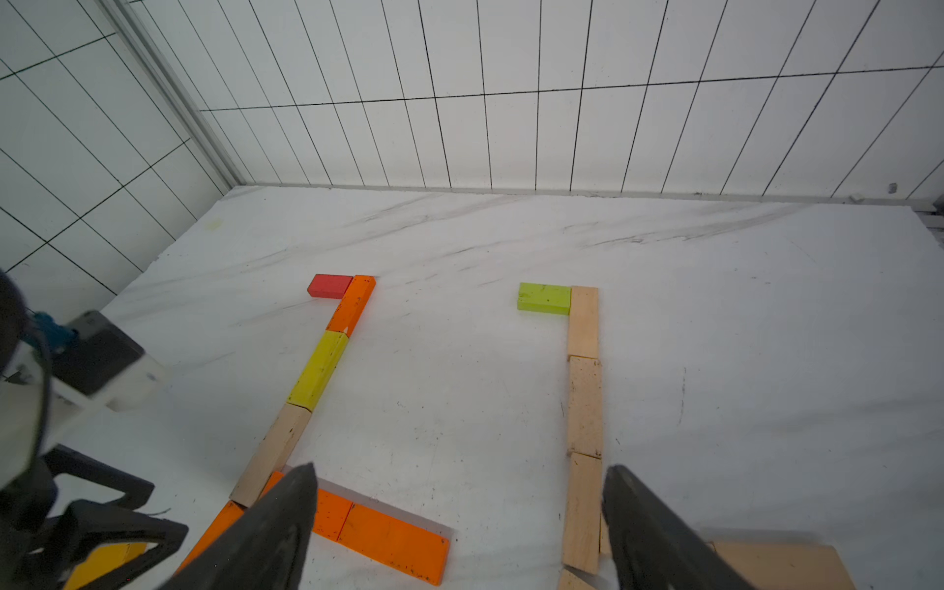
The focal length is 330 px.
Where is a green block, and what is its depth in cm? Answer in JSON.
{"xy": [539, 298], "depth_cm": 39.1}
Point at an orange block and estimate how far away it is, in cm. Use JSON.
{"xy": [359, 291], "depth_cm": 44.0}
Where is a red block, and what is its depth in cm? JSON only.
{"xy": [329, 285], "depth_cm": 45.7}
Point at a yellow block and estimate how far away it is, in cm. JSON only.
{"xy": [306, 392], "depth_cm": 35.9}
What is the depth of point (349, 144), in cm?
59.5
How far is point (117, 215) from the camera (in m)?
0.57
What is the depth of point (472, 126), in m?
0.51
